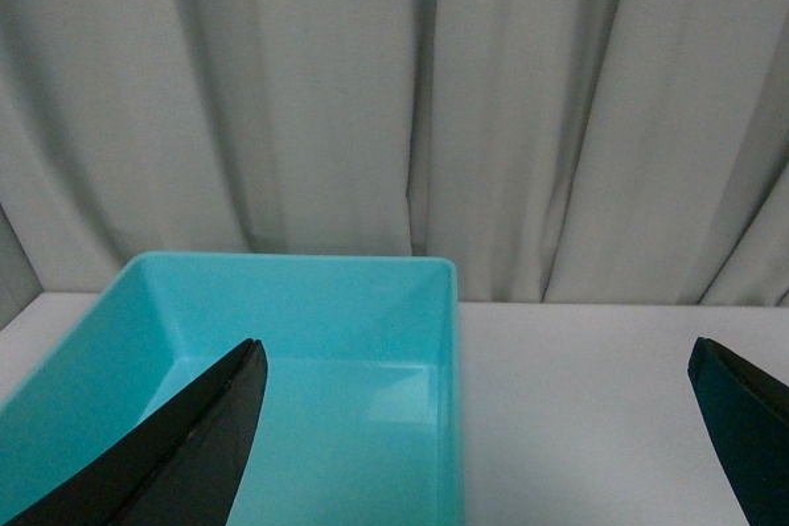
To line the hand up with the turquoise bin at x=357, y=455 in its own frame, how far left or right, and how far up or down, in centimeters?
Left by 5.4 cm; down by 25.0 cm.
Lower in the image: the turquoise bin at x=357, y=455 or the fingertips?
The turquoise bin at x=357, y=455.
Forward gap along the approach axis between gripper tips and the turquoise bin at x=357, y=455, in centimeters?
About 16.3 cm.
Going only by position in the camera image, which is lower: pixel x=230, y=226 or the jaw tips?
The jaw tips.
